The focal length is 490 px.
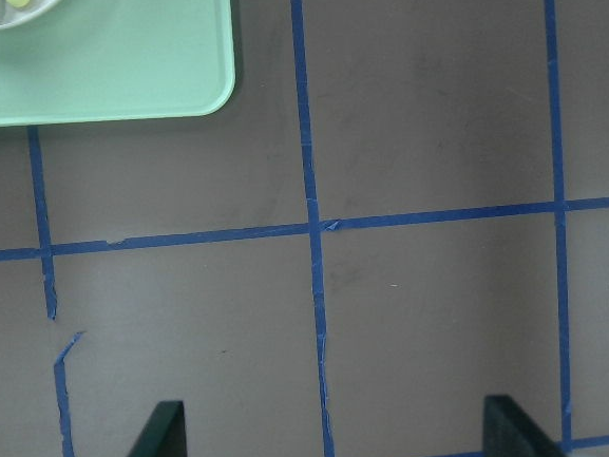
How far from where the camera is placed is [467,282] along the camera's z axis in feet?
1.55

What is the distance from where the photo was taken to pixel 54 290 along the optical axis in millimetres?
441

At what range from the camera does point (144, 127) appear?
17.25 inches

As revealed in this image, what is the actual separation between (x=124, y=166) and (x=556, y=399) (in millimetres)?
475

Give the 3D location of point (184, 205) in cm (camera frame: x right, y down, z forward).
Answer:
(-11.0, -2.1, 44.6)

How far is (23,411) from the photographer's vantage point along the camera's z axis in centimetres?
44.6

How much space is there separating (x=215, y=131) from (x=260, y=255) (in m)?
0.12

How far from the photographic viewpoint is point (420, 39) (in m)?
0.45

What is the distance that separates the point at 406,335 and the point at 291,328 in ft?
0.36

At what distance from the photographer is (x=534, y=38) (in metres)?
0.46

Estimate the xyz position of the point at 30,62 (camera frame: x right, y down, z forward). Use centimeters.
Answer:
(-24.0, -14.5, 42.4)

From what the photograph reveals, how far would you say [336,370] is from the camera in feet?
1.54

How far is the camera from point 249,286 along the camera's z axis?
0.46 m

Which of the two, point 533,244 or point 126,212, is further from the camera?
point 533,244

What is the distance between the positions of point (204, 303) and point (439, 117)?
279 mm

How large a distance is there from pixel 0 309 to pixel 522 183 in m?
0.50

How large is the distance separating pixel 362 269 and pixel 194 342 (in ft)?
0.56

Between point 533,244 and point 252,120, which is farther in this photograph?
point 533,244

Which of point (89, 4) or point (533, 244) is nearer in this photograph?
point (89, 4)

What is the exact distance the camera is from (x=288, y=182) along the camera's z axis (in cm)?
45.3

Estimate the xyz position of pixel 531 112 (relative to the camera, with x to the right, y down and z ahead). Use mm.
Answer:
(214, -110, 467)
